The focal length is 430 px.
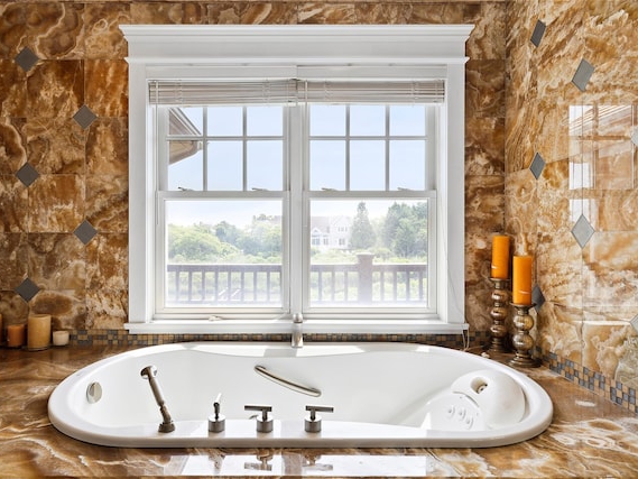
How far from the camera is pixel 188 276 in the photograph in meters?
2.34

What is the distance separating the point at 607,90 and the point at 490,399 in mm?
1182

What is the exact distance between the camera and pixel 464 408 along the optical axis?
1776mm

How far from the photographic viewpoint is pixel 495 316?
6.92ft

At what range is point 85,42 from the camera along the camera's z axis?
2.16 metres

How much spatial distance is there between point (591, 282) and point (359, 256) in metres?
1.07

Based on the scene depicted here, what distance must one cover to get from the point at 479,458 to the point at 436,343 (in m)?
1.10

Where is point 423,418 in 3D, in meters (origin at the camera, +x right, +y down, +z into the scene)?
(0.47, 0.80, 1.95)

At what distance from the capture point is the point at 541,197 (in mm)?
1955

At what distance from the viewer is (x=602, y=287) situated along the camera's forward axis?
159 centimetres

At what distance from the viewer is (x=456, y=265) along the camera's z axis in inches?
87.9

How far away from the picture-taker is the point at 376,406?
2.04m

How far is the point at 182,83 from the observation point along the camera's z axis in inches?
86.5

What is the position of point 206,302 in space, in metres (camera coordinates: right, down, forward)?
(-0.61, 0.34, 2.35)

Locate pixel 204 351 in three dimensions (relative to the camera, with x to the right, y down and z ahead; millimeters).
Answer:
(-547, 535, 2056)

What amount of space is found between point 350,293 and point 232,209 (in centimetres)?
78

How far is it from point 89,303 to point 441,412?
5.87ft

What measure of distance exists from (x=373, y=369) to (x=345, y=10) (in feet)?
5.83
